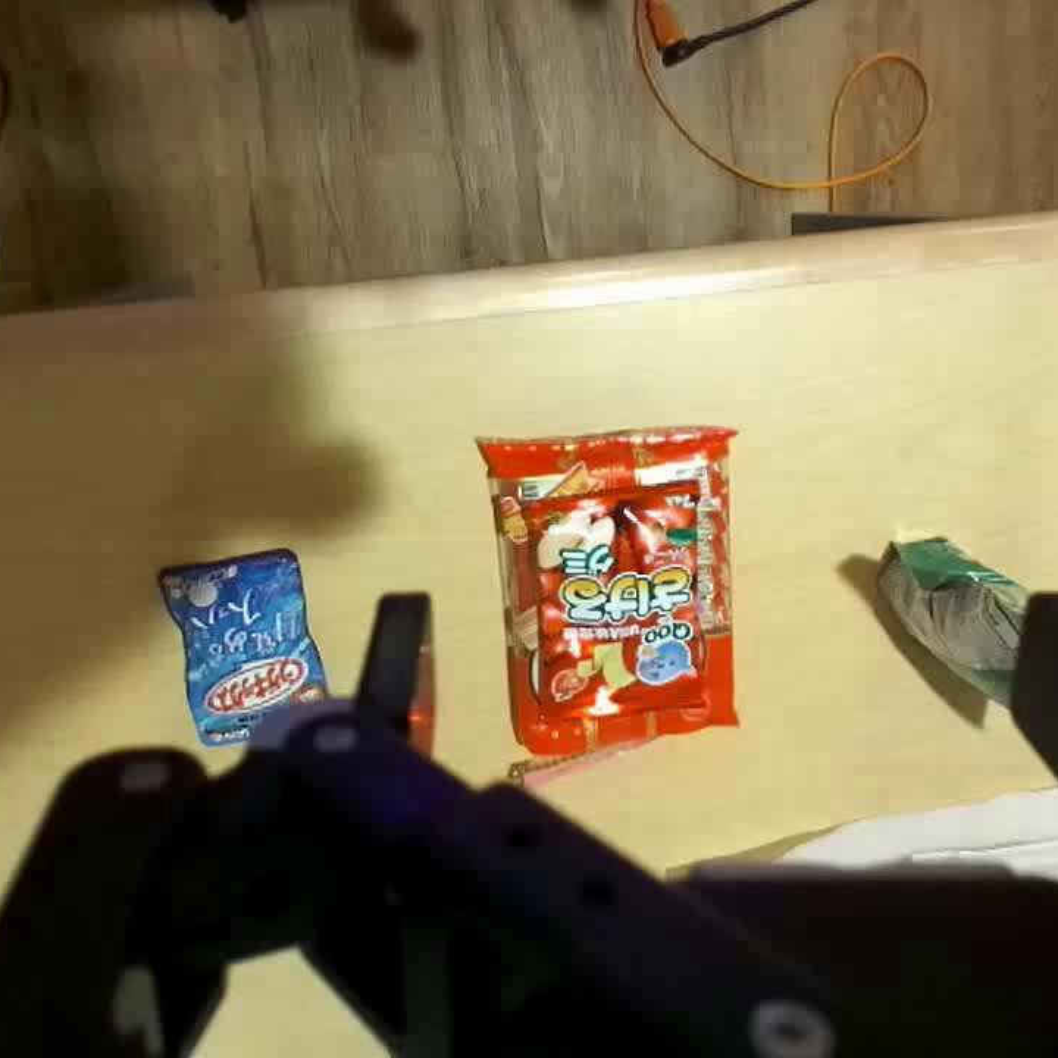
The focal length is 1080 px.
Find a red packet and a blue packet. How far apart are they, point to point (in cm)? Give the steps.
Red packet: at (622, 604), depth ≈ 65.0 cm
Blue packet: at (246, 651), depth ≈ 65.6 cm
Offset across the image ≈ 23.0 cm
Depth offset = 65.6 − 65.0 = 0.6 cm
Distance = √(offset across the image² + depth offset²) = √(23.0² + 0.6²) = 23.0 cm
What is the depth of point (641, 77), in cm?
132.5
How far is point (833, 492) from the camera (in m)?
0.669
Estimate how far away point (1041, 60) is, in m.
1.367
